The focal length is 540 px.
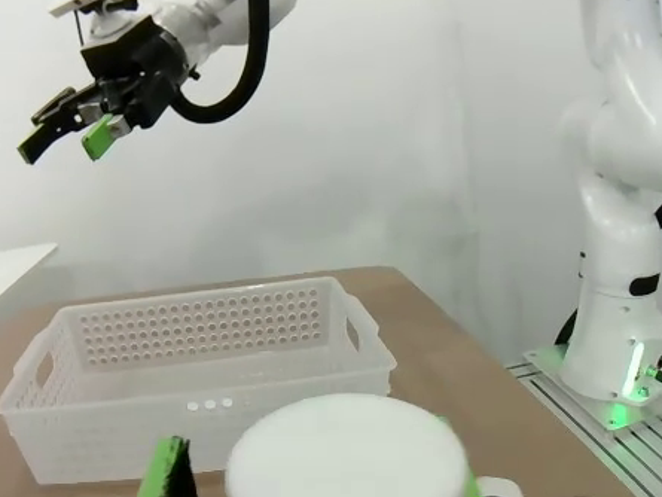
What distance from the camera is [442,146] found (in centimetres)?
140.7

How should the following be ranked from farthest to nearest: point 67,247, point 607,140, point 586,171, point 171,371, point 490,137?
1. point 490,137
2. point 67,247
3. point 586,171
4. point 607,140
5. point 171,371

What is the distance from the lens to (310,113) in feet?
4.258

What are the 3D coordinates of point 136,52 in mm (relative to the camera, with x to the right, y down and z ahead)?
(-176, -185, 456)

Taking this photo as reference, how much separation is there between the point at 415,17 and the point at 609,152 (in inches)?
34.58

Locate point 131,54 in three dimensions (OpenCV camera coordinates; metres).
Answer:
(-0.179, -0.183, 0.453)

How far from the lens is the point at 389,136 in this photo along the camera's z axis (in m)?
1.366

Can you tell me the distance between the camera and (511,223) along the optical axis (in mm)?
1484

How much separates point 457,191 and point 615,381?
87.2 cm

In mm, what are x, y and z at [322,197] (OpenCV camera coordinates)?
(-21, -130, 1353)

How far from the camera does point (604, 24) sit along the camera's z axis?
546mm

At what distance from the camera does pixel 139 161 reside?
1.210 meters

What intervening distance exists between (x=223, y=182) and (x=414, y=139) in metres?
0.504

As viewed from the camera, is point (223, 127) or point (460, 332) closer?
point (460, 332)

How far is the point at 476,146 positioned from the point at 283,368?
42.05 inches

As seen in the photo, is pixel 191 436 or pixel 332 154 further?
pixel 332 154

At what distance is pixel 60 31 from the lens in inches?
42.85

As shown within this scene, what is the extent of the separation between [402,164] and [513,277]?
0.482 m

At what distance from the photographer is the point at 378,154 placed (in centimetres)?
136.8

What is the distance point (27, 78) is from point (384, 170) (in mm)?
919

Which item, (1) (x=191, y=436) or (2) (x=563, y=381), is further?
(2) (x=563, y=381)

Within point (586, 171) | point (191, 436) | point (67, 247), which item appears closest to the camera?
point (191, 436)

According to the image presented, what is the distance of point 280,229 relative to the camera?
52.85 inches
